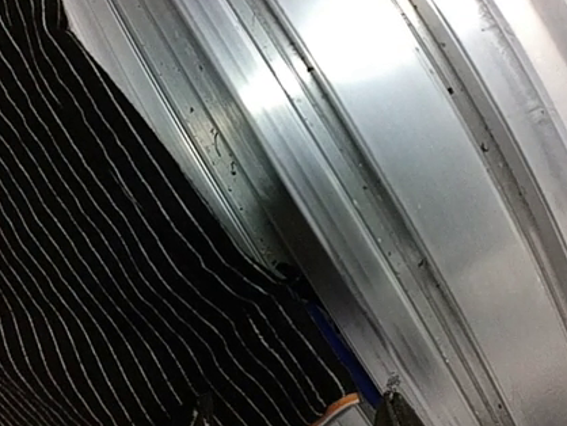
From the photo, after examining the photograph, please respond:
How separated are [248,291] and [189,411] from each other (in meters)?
0.032

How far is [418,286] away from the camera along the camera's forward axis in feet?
0.337

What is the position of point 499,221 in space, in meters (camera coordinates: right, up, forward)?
(0.049, -0.003, 0.097)

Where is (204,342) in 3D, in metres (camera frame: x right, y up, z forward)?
(-0.019, -0.031, 0.106)

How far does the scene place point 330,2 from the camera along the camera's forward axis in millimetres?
93

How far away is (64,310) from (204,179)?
50 millimetres

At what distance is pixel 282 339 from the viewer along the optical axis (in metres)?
0.106

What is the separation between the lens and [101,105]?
102 mm

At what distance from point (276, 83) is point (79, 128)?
4.9 cm

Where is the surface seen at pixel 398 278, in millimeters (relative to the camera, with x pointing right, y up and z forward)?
(26, -15, 103)

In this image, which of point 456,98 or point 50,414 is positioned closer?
point 456,98

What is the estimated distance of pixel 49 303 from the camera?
4.27 inches

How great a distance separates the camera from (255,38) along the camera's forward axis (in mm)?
97

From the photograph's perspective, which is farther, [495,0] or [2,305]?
[2,305]

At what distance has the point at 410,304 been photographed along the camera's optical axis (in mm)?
104

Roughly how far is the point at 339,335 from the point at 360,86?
60 mm

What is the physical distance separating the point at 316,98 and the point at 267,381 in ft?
0.218

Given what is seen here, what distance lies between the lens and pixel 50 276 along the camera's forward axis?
107mm

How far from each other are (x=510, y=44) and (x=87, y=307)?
0.386 ft

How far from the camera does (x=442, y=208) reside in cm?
9.8
